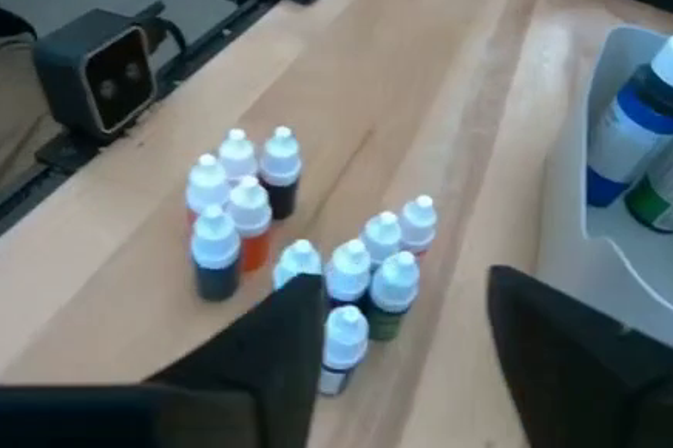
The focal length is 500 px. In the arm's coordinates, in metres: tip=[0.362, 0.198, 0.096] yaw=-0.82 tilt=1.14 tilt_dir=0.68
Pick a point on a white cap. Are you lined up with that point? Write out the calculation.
White cap: pixel (346, 326)
Going straight down, the gripper lands at: (347, 441)
Error right in the image ≈ -0.008 m
Error up in the image ≈ 0.021 m
Image right, in the arm's axes = (cos(yaw), sin(yaw)) = (cos(-0.82), sin(-0.82)) = (0.682, -0.731)
Image up, in the arm's axes = (-sin(yaw), cos(yaw)) = (0.731, 0.682)
Move = error right * image right + error up * image up = -0.008 * (0.682, -0.731) + 0.021 * (0.731, 0.682) = (0.010, 0.020) m
New position = tip + move = (0.362, 0.198) + (0.010, 0.020) = (0.372, 0.218) m
Length of the move = sqrt(0.010^2 + 0.020^2) = 0.022 m
Lined up (within 0.02 m)? 0.022 >= 0.02, so no
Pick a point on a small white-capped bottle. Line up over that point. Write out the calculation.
Small white-capped bottle: pixel (301, 247)
Going straight down, the gripper lands at: (347, 441)
Error right in the image ≈ -0.024 m
Error up in the image ≈ 0.047 m
Image right, in the arm's axes = (cos(yaw), sin(yaw)) = (cos(-0.82), sin(-0.82)) = (0.682, -0.731)
Image up, in the arm's axes = (-sin(yaw), cos(yaw)) = (0.731, 0.682)
Move = error right * image right + error up * image up = -0.024 * (0.682, -0.731) + 0.047 * (0.731, 0.682) = (0.018, 0.050) m
New position = tip + move = (0.362, 0.198) + (0.018, 0.050) = (0.380, 0.248) m
Length of the move = sqrt(0.018^2 + 0.050^2) = 0.053 m
Already lined up (within 0.02 m)? 0.053 >= 0.02, so no
